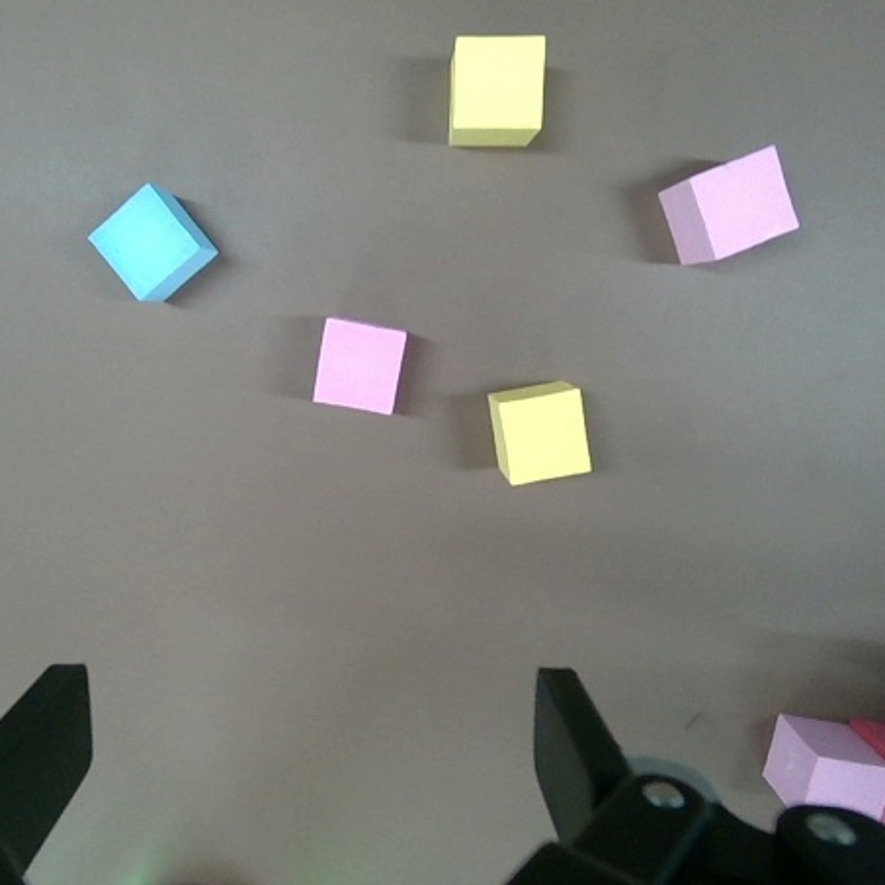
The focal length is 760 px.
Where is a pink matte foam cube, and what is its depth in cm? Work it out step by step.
Position in the image: (729, 210)
Edge pixels: (715, 169), (745, 249)
Apparent size = sqrt((745 - 715)^2 + (249 - 169)^2) = 85 px
Real size: about 6.0 cm
Distance = focal length * real size / apparent size = 760 * 6.0 / 85 = 53.6 cm
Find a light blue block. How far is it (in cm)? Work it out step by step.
Position in the image: (151, 241)
Edge pixels: (122, 207), (184, 282)
Apparent size = sqrt((184 - 122)^2 + (282 - 207)^2) = 97 px
Real size: about 6.9 cm
Distance = focal length * real size / apparent size = 760 * 6.9 / 97 = 54.1 cm
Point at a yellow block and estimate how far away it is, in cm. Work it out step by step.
Position in the image: (499, 69)
Edge pixels: (452, 90), (542, 90)
Apparent size = 542 - 452 = 90 px
Real size: about 6.1 cm
Distance = focal length * real size / apparent size = 760 * 6.1 / 90 = 51.5 cm
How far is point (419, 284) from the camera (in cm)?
60.3
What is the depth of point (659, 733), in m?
0.655
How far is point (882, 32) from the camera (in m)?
0.558
